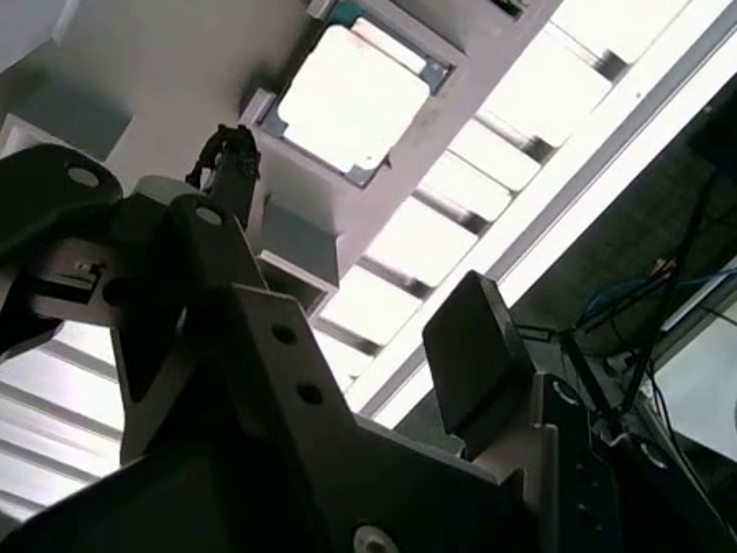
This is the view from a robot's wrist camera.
- Camera distance of the CPU at (355, 99)? No need to be exact. Don't use digits.
- nine inches
- Say which is nearer to the lens: the point at (217, 223) or the point at (677, 20).
- the point at (217, 223)
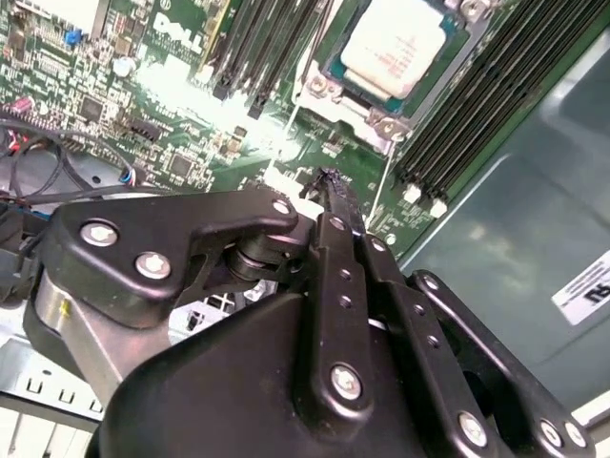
- Camera distance of the glossy green motherboard at (181, 114)? No need to be exact. Don't use digits.
- nine inches
- Say which is nearer to the lens: the point at (253, 396) or the point at (472, 365).
- the point at (253, 396)
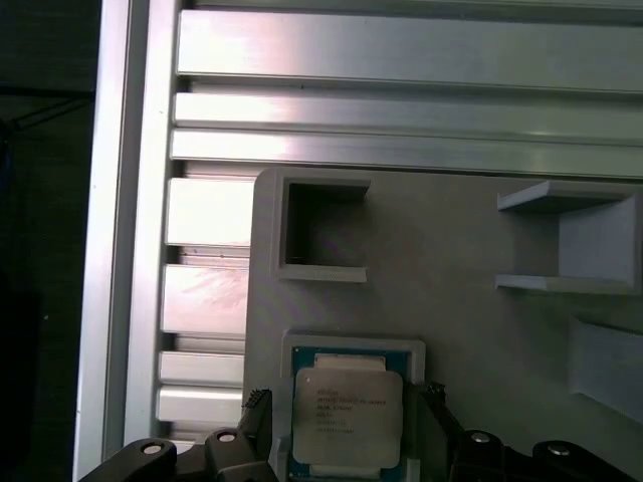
- Camera distance of the cpu at (349, 407)? No need to be exact. Don't use digits.
- six inches
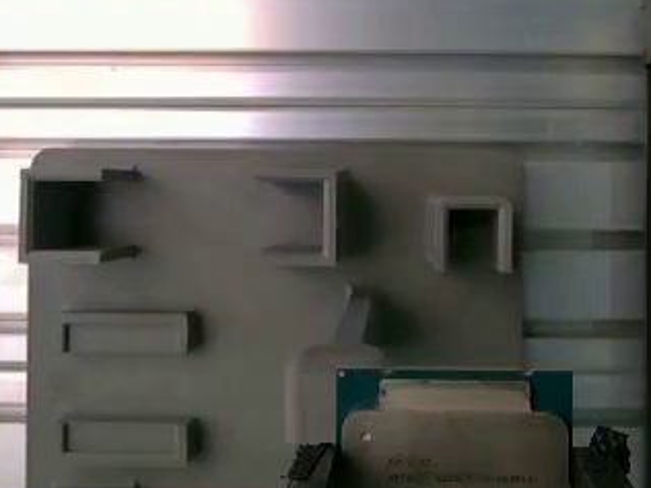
- Camera distance of the point at (540, 474)? No need to be exact. Don't use digits.
- six inches
